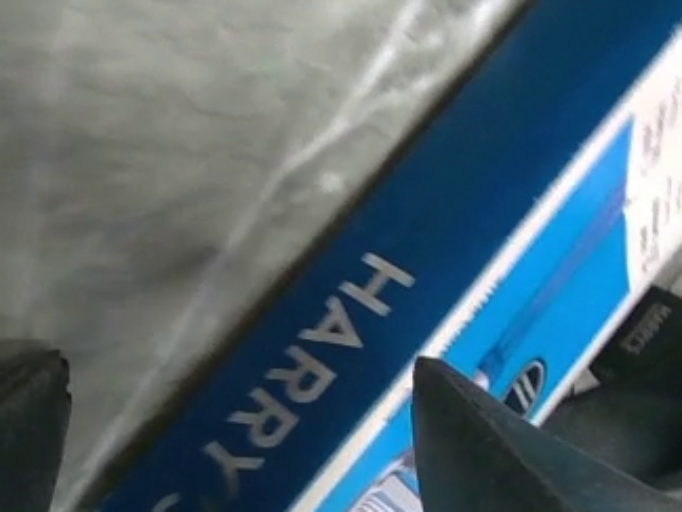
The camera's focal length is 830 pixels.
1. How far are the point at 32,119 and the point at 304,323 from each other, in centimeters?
7.9 cm
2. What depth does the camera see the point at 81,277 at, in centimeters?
14.3 cm
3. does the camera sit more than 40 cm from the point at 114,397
no
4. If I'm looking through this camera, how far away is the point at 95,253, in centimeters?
14.3 cm
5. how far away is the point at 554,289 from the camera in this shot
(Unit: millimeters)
217 mm
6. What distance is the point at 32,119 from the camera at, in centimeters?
12.1 cm
